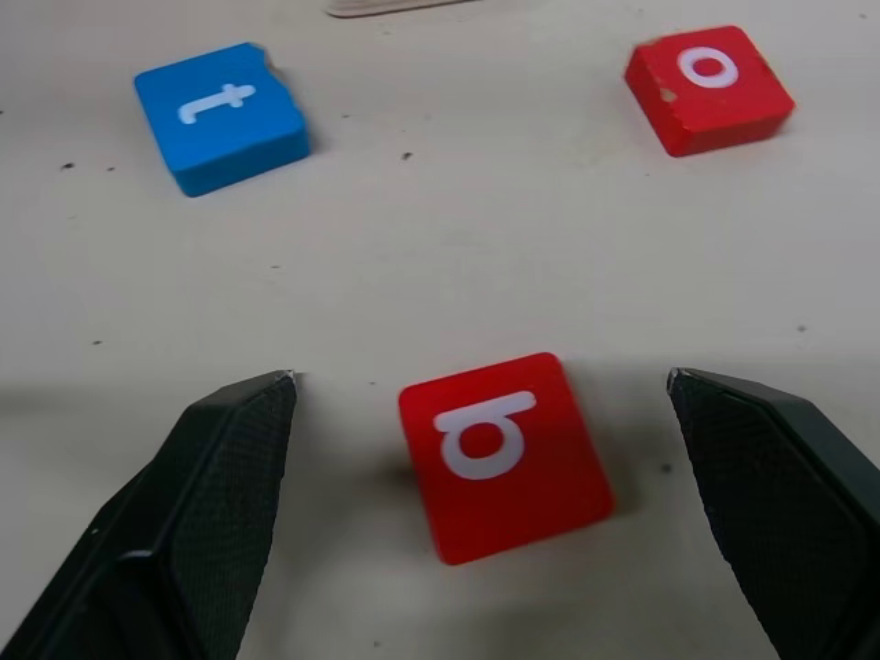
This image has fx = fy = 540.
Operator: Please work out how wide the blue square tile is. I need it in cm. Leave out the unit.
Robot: 3.1
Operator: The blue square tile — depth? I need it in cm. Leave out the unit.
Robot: 12.0
